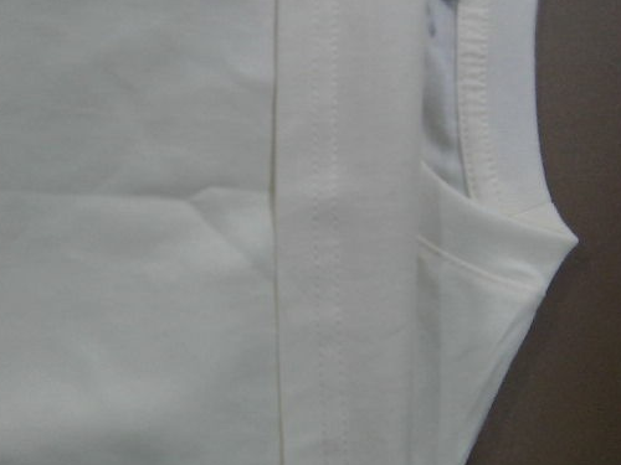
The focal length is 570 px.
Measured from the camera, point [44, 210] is 177 mm away.
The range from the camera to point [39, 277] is 176 mm.
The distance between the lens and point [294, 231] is 182 mm.
